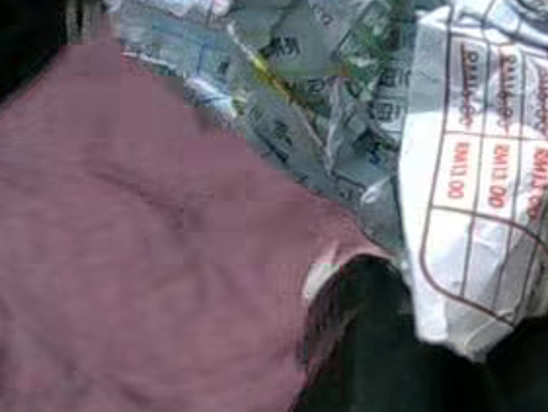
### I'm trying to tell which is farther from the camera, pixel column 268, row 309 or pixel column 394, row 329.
pixel column 268, row 309

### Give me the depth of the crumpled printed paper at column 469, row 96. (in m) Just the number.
0.071

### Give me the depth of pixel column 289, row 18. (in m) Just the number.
0.087

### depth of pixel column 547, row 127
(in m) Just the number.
0.068

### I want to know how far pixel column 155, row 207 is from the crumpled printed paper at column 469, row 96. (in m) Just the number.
0.573

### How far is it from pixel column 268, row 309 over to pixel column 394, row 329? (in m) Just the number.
0.477

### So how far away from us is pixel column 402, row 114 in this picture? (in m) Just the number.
0.079

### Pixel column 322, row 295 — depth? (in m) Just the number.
0.085

